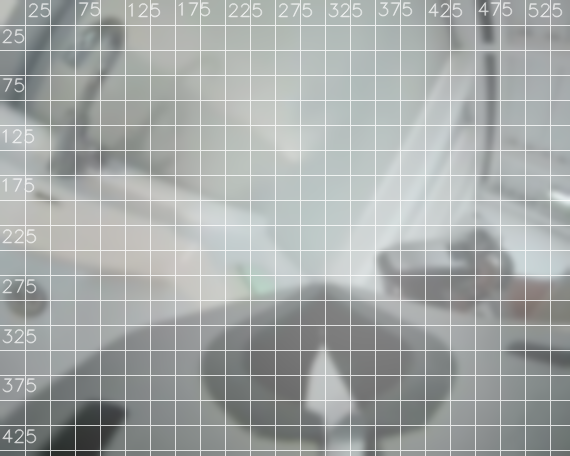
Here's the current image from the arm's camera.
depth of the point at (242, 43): 0.443 metres
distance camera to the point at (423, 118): 1.087 metres
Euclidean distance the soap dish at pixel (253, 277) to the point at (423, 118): 1.450 metres
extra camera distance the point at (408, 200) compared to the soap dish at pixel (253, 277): 0.728 metres
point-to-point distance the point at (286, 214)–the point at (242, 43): 0.640 metres
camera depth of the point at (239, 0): 0.364 metres
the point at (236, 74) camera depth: 0.489 metres
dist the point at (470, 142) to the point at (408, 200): 1.457 metres
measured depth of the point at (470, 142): 1.572 metres
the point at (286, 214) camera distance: 0.882 metres
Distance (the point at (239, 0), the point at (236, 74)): 0.215 metres
